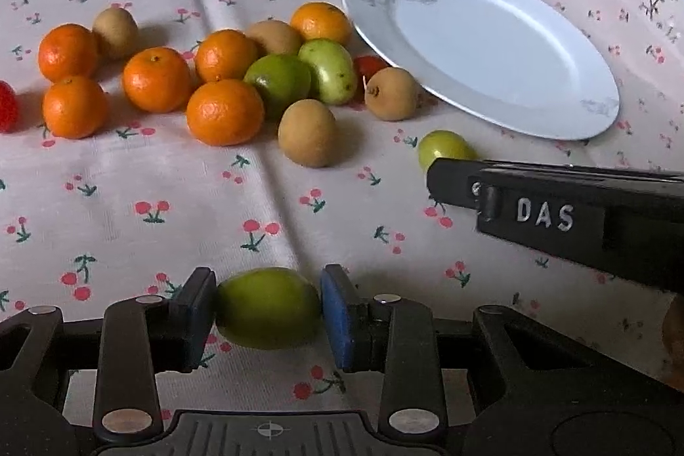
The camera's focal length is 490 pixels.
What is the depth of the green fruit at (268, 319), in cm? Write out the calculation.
True span ≈ 2.4 cm
Endpoints: (268, 268), (268, 349)
Apparent span = 349 - 268 = 81 px
Depth = focal length × true span / apparent span = 490 × 2.4 / 81 = 14.5 cm
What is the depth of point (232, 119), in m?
0.21
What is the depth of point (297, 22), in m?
0.27
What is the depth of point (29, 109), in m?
0.22
